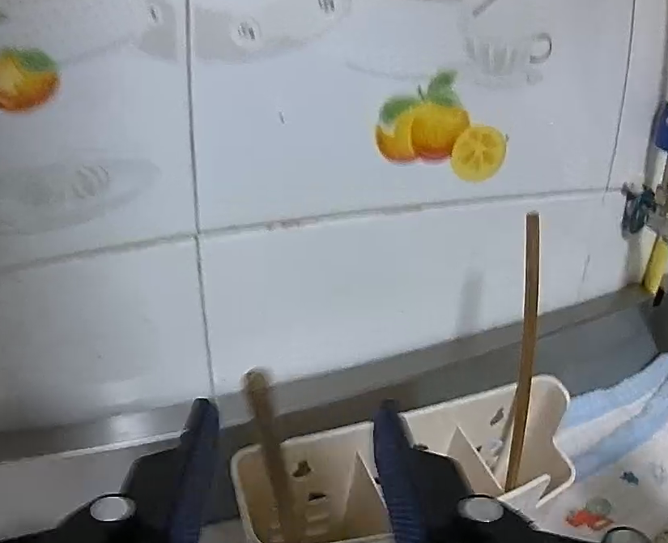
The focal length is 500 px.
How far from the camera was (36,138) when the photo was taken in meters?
0.194

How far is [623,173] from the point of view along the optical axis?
379 millimetres

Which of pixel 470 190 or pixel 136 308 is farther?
pixel 470 190

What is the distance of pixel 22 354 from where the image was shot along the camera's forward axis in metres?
0.237

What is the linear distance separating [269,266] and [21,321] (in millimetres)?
143

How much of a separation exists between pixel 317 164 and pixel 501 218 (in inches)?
5.87

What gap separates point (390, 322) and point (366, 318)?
0.83 inches

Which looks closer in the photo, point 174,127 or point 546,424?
point 174,127

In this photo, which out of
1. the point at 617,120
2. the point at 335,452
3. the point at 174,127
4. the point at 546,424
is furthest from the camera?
the point at 617,120

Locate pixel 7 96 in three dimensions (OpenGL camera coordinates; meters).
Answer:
(-0.144, 0.081, -0.179)

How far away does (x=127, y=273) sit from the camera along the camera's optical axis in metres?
0.245

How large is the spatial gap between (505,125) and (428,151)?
6.3cm

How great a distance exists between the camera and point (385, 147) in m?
0.275

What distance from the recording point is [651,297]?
45.8 centimetres

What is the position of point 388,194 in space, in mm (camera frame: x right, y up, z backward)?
(32, 45, -290)

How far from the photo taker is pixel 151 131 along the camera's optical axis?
218 mm

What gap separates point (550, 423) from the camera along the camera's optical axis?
11.14 inches
